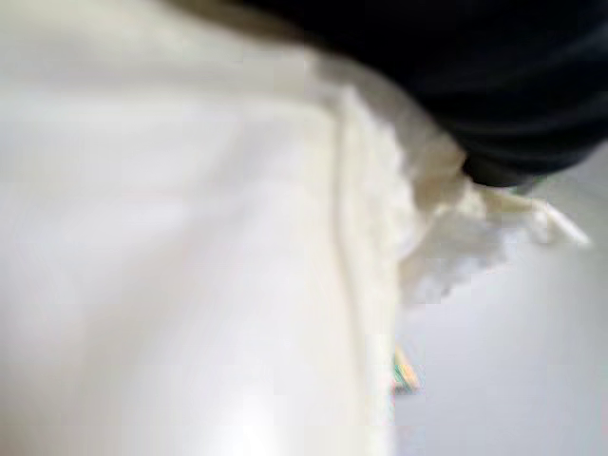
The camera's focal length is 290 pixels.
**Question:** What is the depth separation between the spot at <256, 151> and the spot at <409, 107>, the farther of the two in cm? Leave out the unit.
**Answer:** 3.3

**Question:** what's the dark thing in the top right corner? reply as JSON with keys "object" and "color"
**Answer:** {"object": "smooth rounded thing, possibly part of the gripper", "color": "black"}

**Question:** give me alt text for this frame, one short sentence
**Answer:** Blurry close-up of a large off-white surface with a crumpled edge, a black rounded shape above it and a plain grey area to the right.

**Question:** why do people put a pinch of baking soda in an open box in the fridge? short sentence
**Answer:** Baking soda helps absorb and neutralise food odours in the fridge.

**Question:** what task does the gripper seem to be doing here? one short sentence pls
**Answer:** It seems to be handling a pale, crumpled sheet of fabric or similar soft material, though the blur makes the exact task unclear.

